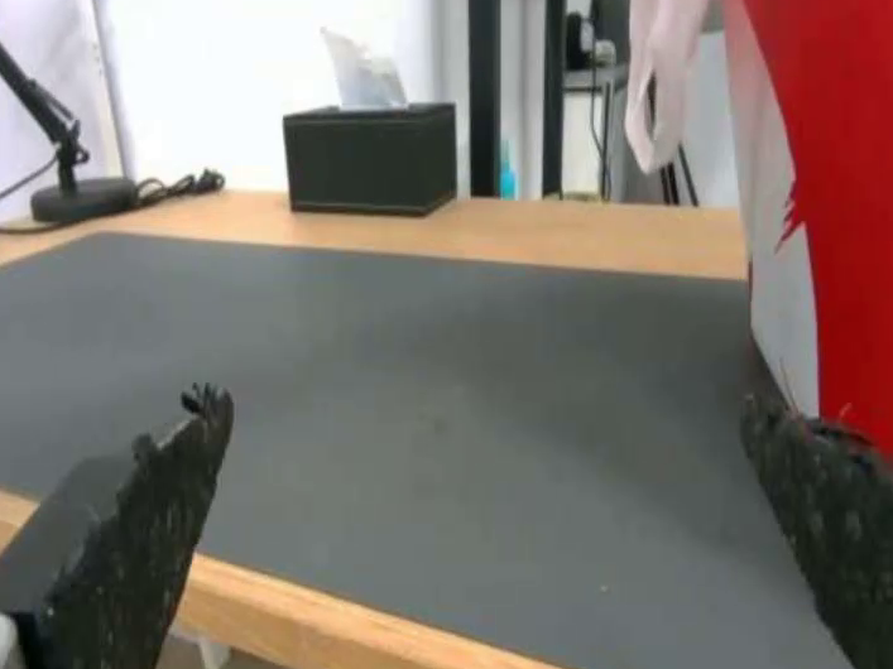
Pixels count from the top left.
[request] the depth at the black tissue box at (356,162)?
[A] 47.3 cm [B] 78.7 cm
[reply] [B]
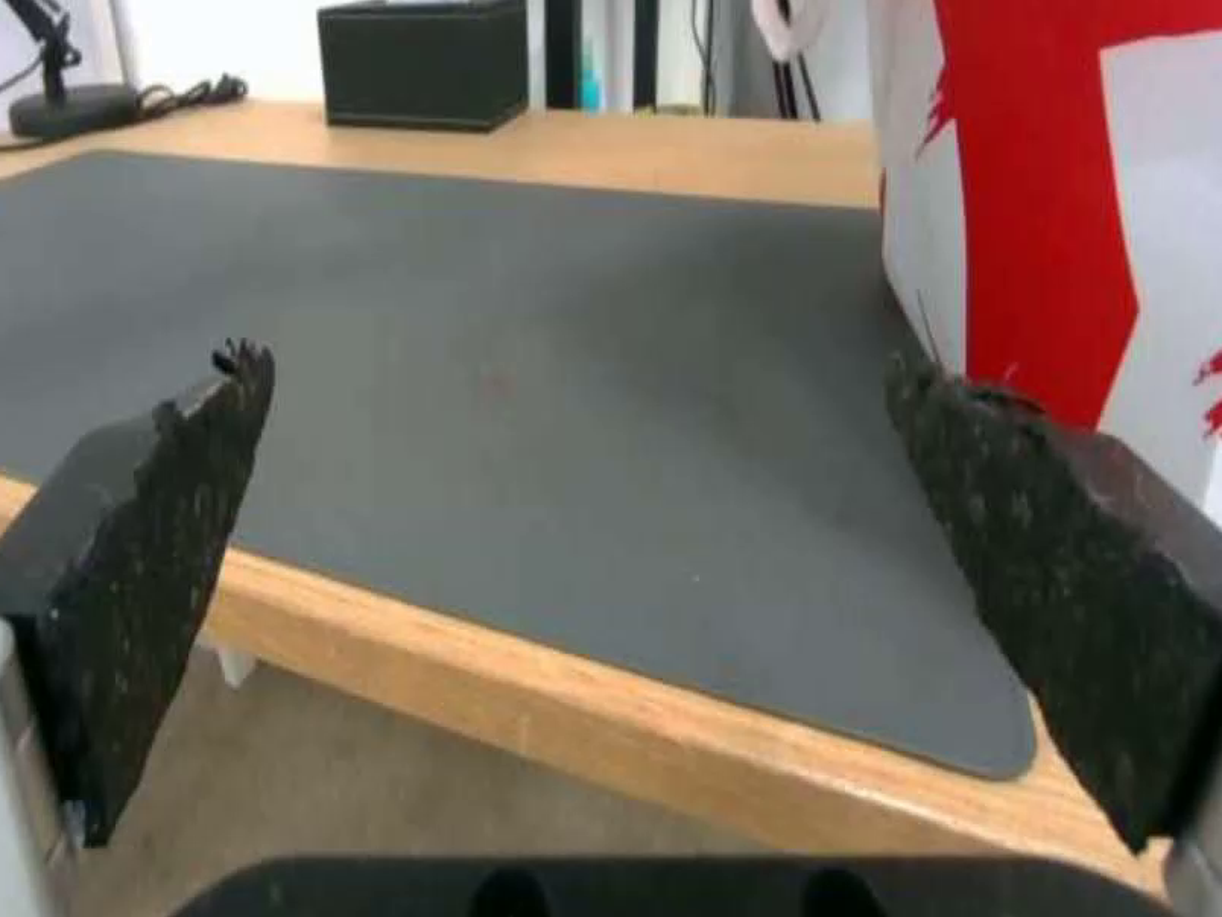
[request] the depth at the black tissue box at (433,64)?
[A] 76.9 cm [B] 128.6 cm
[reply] [A]
